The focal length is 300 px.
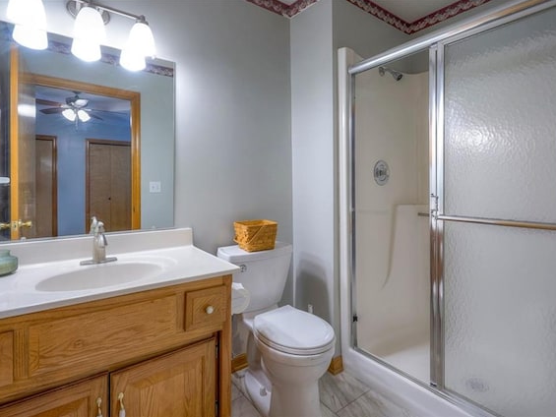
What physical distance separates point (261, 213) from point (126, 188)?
80 cm

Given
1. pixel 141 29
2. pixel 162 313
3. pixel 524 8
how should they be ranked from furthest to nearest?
pixel 141 29
pixel 524 8
pixel 162 313

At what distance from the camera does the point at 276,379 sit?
1.37 m

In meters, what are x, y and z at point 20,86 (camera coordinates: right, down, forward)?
(-1.05, -0.50, 1.18)

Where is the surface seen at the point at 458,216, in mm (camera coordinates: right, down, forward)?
(854, 39, 1457)

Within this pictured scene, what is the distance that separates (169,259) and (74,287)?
365mm

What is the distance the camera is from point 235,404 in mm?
1564

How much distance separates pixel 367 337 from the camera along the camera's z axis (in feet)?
6.28

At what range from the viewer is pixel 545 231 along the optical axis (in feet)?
4.20

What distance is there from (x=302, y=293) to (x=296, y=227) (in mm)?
441

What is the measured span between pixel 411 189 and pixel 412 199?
0.07 meters

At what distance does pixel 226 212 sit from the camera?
5.78 feet

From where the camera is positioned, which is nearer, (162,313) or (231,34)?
(162,313)

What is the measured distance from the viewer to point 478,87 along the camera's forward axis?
1475 millimetres

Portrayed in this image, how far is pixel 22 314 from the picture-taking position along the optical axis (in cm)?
76

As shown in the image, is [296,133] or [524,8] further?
[296,133]

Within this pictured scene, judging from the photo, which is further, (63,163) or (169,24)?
(169,24)

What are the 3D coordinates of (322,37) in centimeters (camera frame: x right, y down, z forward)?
(26, -103, 181)

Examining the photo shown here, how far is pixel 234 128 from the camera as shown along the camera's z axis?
1784 mm

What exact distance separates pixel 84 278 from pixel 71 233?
0.89ft

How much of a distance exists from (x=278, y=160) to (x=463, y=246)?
1145 millimetres

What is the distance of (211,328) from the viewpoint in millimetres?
1097

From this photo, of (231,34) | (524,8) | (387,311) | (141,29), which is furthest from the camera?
(387,311)
